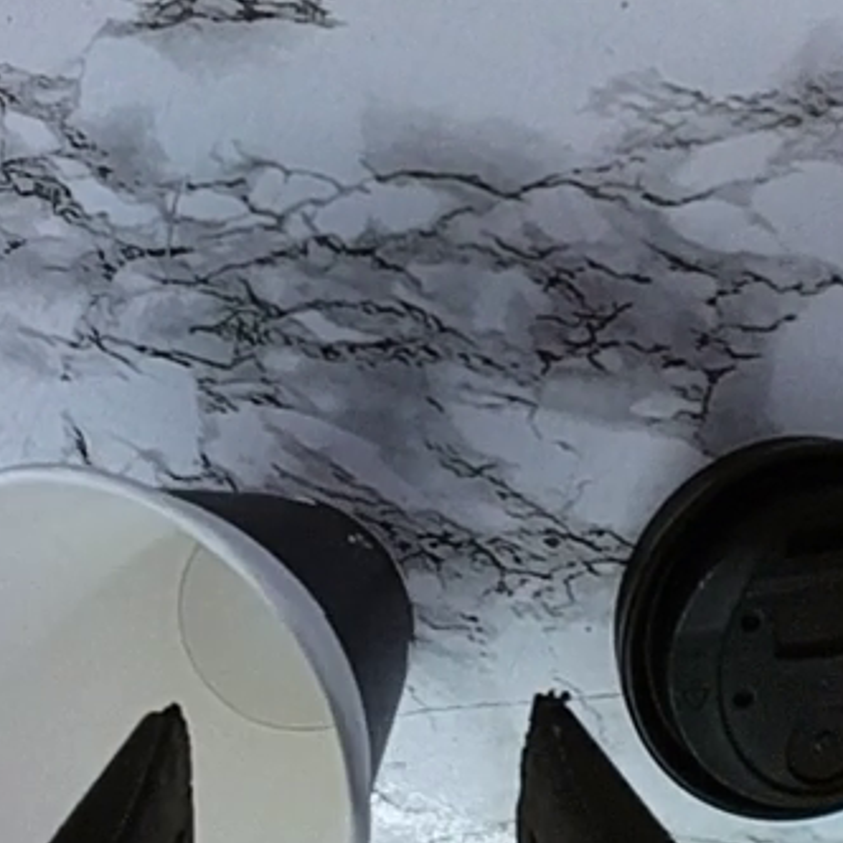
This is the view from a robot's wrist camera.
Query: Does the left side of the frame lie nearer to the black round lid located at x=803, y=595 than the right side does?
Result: no
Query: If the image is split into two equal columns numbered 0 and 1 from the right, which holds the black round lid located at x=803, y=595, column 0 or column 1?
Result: column 0
